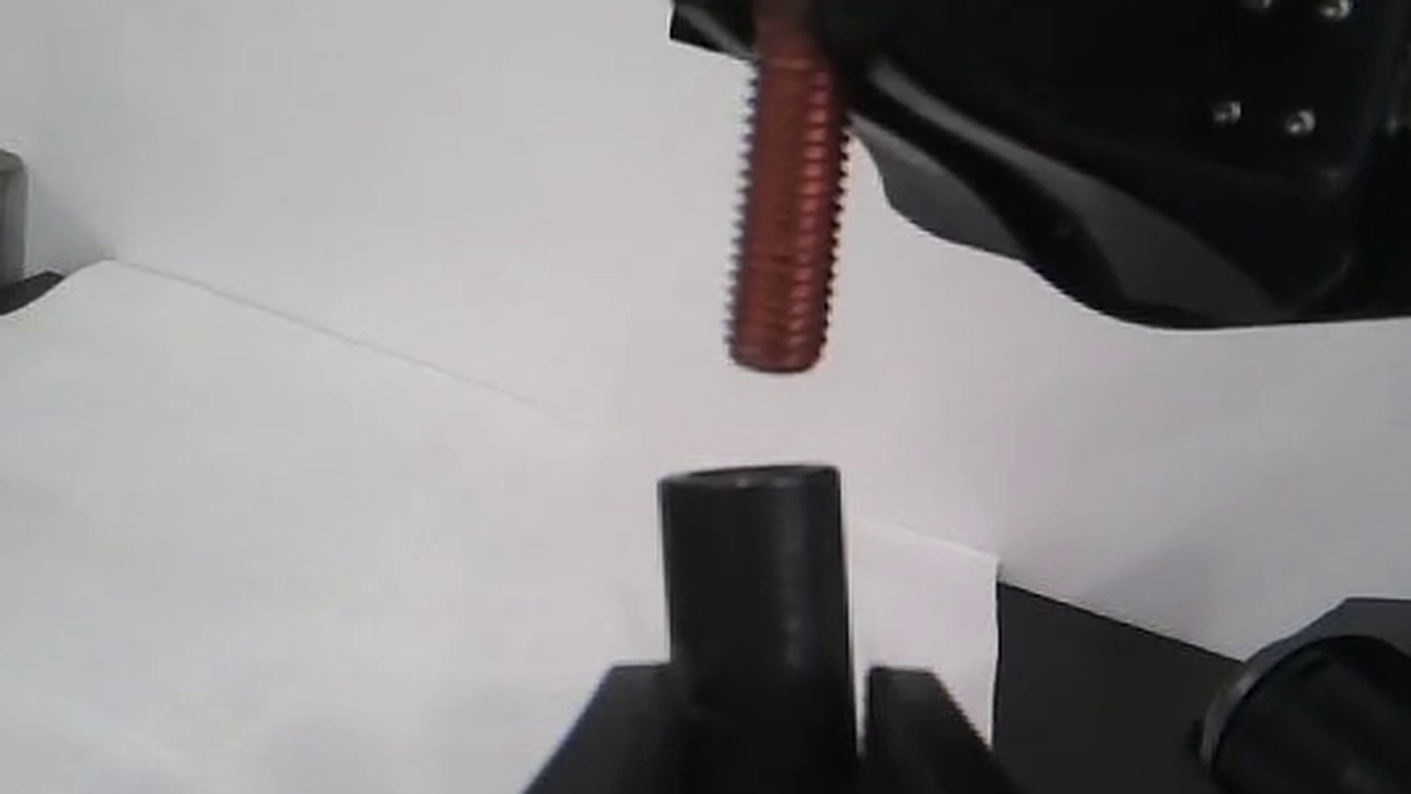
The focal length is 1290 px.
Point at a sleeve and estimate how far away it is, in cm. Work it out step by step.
Location: (758, 629)
Edges: (668, 664), (849, 652)
Size in the image = √((849 - 668)² + (664 - 652)²) = 181 px
True size ≈ 1.7 cm
Distance = focal length · true size / size in the image = 1290 · 1.7 / 181 = 12.1 cm
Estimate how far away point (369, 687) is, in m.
0.508
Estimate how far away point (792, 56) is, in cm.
12.5
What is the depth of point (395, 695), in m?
0.507
